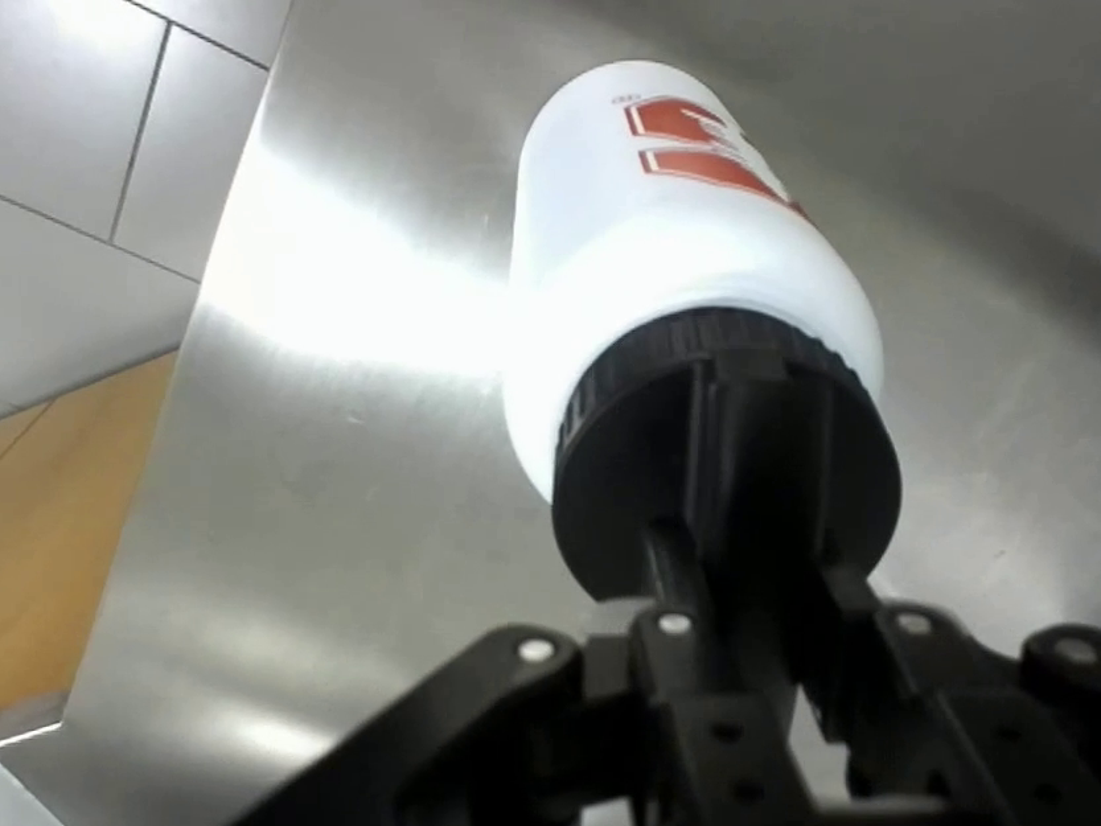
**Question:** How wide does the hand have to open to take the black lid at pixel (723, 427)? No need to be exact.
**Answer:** Close to 6 cm.

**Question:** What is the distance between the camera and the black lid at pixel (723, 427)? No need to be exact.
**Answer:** Roughly 15 cm.

